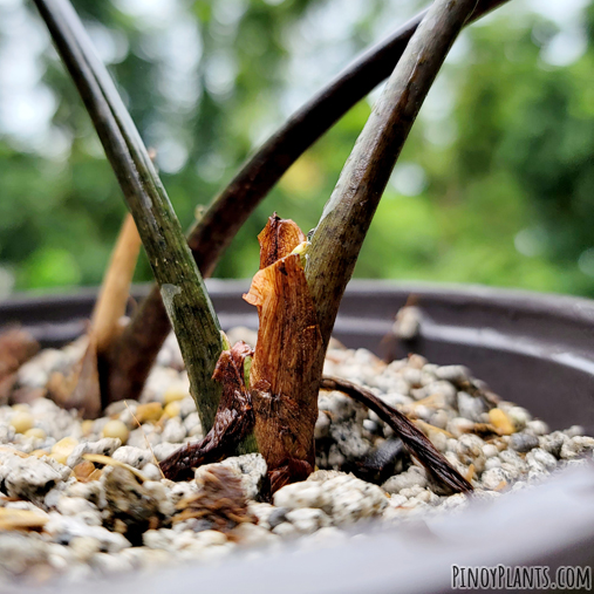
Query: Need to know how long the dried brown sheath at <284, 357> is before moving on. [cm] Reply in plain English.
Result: The longest visible dimension of the dried brown sheath at <284, 357> is 4.4 centimetres.
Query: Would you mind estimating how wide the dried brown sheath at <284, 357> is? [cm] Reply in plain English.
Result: To grasp the dried brown sheath at <284, 357>, the gripper must open about 1.1 centimetres.
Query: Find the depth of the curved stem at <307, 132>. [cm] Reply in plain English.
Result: The curved stem at <307, 132> is at a depth of 16.6 centimetres.
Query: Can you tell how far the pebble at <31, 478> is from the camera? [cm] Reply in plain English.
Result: Relative to the camera, the pebble at <31, 478> sits at a depth of 13.2 centimetres.
